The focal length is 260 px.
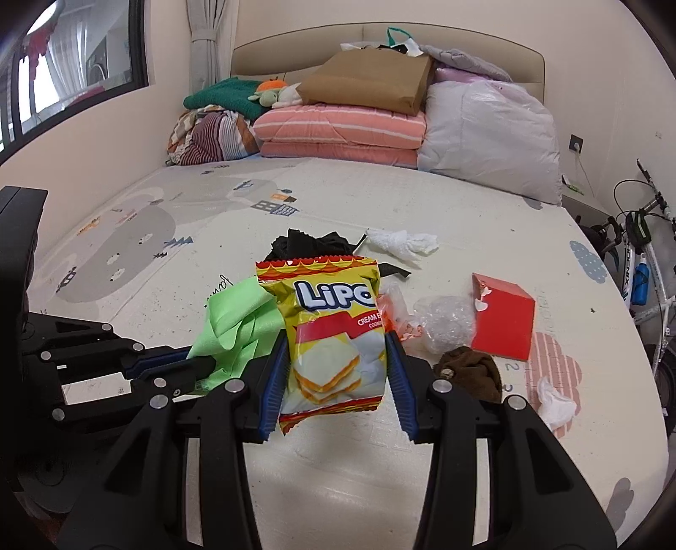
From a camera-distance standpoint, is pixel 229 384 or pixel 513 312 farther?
pixel 513 312

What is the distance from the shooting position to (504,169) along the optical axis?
0.601 meters

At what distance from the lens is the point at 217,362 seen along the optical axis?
0.484 ft

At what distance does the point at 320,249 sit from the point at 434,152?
1.883ft

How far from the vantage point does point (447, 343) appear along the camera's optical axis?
0.784ft

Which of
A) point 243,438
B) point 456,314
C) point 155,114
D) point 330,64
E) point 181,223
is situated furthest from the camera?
point 155,114

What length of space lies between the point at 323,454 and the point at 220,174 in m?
0.871

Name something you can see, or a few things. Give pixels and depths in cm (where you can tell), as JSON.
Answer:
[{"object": "clear plastic wad", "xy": [444, 321]}, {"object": "green plastic bag", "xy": [237, 325], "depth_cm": 16.0}, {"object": "yellow snack packet", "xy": [330, 338], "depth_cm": 10.1}, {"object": "red box", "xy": [502, 317], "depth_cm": 28.1}]

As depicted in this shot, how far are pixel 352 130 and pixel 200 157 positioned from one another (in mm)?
684

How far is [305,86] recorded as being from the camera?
2.428 feet

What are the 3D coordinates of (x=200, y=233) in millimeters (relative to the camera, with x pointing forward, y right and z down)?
(443, -261, -73)

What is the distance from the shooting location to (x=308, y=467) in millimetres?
188

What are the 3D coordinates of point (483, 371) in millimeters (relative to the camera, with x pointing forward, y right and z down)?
(199, 133, 91)

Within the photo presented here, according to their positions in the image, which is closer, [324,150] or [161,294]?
[161,294]

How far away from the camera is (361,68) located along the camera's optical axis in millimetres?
686

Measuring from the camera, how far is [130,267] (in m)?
0.409

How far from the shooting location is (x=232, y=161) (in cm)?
91.0

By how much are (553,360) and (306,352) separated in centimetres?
35.1
